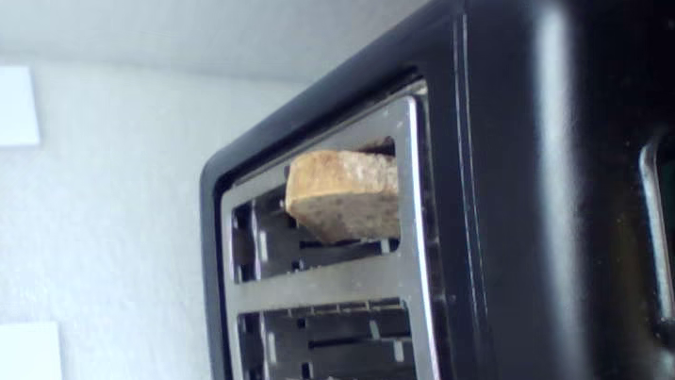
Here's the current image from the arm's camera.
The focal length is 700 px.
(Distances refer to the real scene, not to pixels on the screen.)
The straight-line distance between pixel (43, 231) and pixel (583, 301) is 49.9 cm.
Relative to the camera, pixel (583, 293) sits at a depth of 27.6 cm.
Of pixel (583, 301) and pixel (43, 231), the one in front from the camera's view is pixel (583, 301).
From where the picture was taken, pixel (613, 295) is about 27.4 cm away.
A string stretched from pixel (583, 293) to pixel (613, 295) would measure 1.0 cm.
